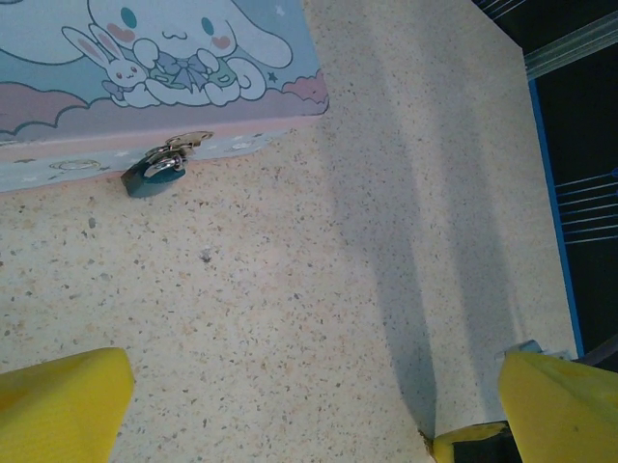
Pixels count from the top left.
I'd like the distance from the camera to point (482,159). 0.511 m
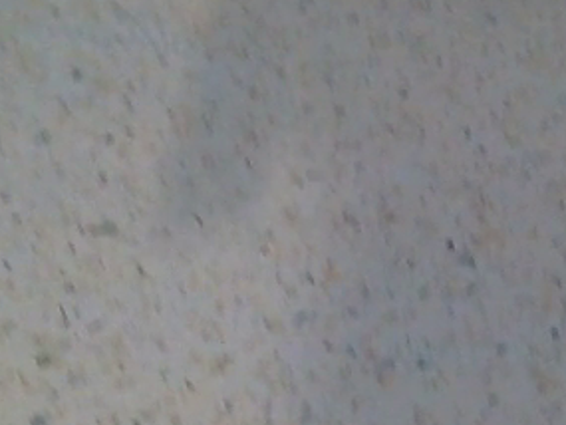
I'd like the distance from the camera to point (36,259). 0.224 m
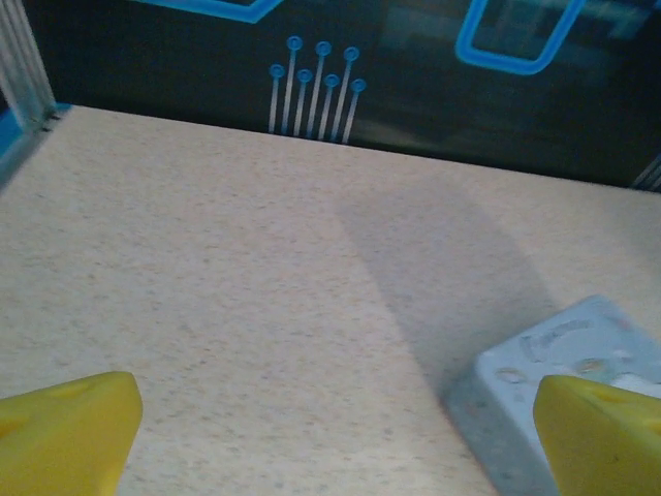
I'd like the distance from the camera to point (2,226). 0.392 m
